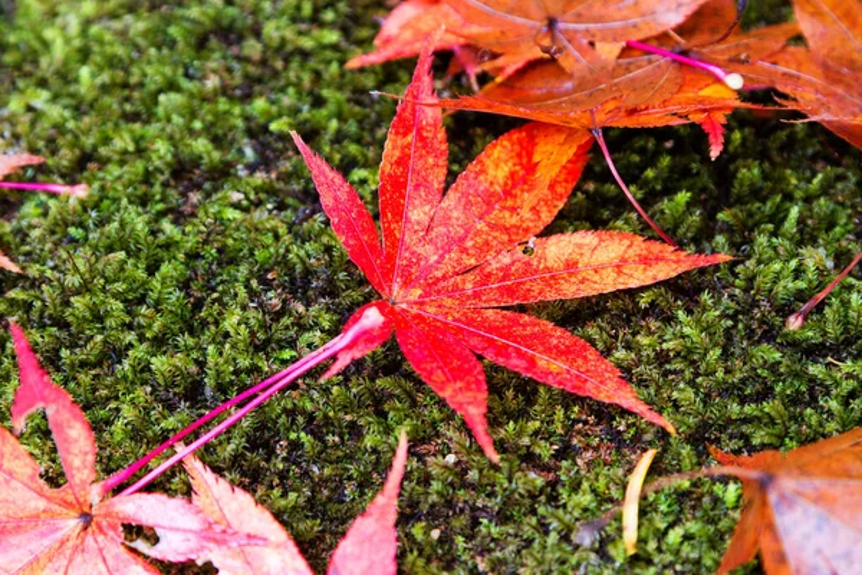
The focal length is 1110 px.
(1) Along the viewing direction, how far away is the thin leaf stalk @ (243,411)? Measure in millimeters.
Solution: 136 millimeters or so.
